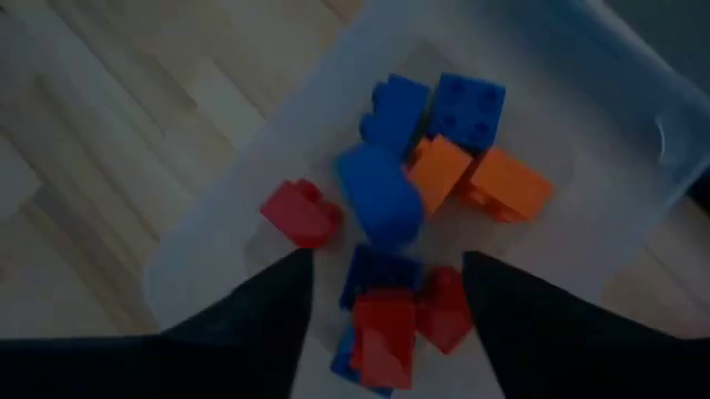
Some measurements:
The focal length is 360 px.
- When shrinking the frame from the left edge only, which survives the crop longest, the small blue block near (467, 106) or the red block near (306, 216)?
= the small blue block
- If you stuck a marker halfway between the small blue block near (467, 106) and the red block near (306, 216), which side of the marker would the red block near (306, 216) be on, left or right?
= left
- If the image is read out row by row starting from the top, is the red block near (306, 216) reached after the small blue block near (467, 106)?
= yes
